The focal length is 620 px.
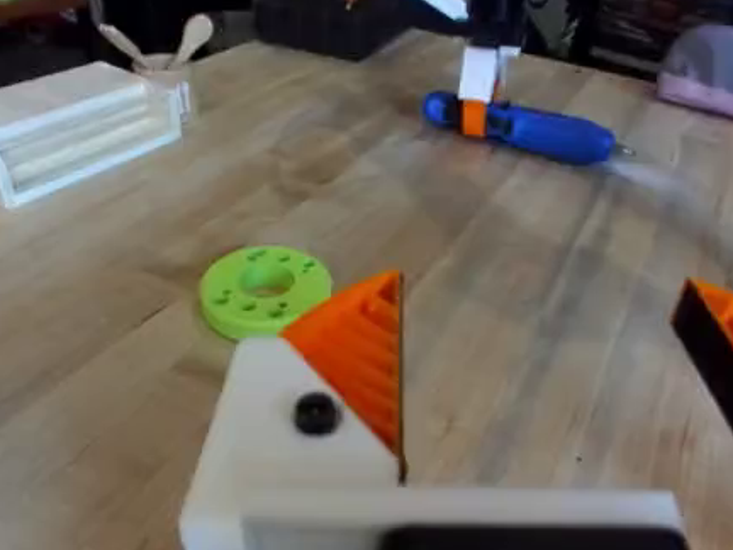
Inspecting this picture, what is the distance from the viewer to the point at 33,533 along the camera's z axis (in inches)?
12.05

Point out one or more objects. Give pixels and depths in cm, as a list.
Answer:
- screwdriver (537,128): 64.5 cm
- flat green disc (263,289): 45.0 cm
- white slatted box (58,128): 57.2 cm

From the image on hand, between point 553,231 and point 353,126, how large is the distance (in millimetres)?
274

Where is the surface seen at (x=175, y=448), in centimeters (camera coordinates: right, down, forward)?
(-10.5, 9.6, 34.8)

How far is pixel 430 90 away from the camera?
2.661 feet

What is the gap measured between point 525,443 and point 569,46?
2074 millimetres

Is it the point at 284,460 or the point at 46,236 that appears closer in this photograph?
the point at 284,460

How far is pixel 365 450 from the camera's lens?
0.104 metres

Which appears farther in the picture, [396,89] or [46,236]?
[396,89]

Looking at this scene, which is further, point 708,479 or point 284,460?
point 708,479

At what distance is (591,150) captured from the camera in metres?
0.643

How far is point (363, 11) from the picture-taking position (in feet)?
2.838

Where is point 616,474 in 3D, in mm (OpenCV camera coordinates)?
(143, 114, 347)

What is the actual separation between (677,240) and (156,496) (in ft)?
1.552

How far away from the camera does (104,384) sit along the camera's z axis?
15.09 inches

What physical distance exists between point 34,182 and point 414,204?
335 millimetres

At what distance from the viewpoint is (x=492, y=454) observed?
354 mm

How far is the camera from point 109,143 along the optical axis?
607 mm
